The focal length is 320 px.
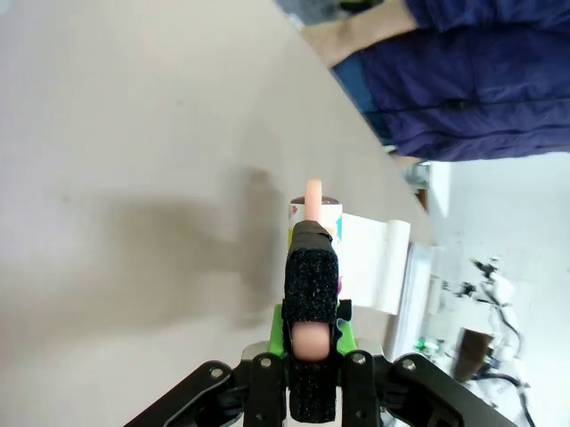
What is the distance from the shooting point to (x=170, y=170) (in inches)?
7.89

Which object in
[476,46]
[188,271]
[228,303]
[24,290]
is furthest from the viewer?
[476,46]

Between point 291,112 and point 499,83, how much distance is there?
17.89 inches

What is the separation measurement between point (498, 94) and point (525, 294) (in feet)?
10.571

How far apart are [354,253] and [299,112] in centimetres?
16.6

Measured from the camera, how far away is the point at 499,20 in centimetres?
40.2

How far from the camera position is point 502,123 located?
525 mm

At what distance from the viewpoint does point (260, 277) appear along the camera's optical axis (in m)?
0.284

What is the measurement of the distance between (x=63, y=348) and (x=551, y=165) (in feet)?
12.776

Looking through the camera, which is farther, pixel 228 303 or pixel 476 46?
pixel 476 46

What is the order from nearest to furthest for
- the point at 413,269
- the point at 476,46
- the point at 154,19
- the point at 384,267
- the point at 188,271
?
the point at 154,19, the point at 188,271, the point at 384,267, the point at 476,46, the point at 413,269

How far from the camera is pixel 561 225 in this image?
2.548 meters

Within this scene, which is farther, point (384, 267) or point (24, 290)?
point (384, 267)

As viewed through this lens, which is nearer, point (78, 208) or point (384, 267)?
point (78, 208)

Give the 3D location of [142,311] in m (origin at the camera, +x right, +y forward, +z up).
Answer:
(-0.093, 0.190, -0.061)

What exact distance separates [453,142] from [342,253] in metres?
0.445

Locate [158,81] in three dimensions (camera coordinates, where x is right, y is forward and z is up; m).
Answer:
(-0.081, 0.183, 0.087)

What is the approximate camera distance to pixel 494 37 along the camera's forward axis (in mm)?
436

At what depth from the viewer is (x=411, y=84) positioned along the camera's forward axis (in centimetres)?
56.6

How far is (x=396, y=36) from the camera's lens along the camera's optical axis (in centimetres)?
54.7

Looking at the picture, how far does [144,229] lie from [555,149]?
30.99 inches

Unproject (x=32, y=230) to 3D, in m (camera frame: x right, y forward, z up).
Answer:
(-0.130, 0.130, -0.007)

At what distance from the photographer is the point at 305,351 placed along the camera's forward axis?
0.354ft
